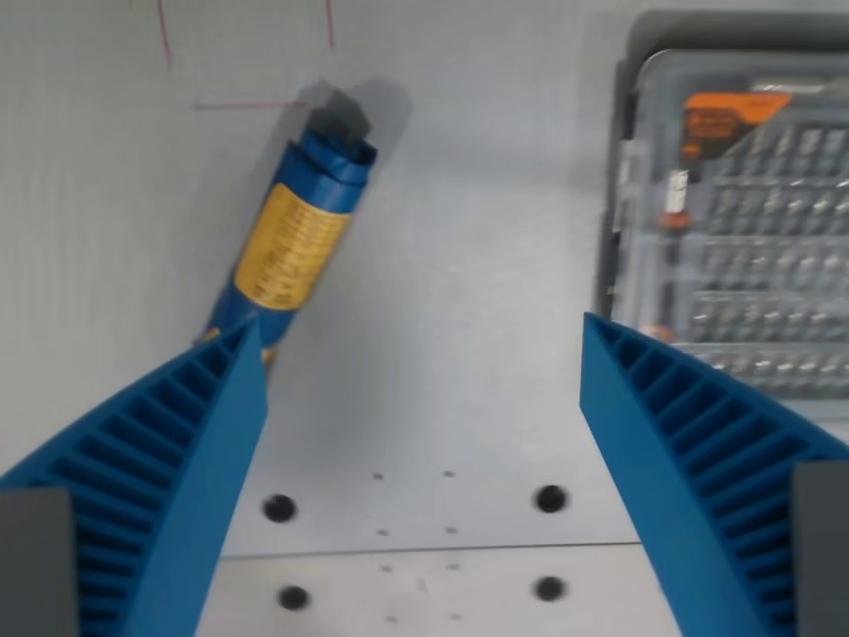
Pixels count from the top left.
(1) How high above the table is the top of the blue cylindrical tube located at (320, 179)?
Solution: 3.6 cm
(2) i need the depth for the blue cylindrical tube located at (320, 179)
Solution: 30.5 cm
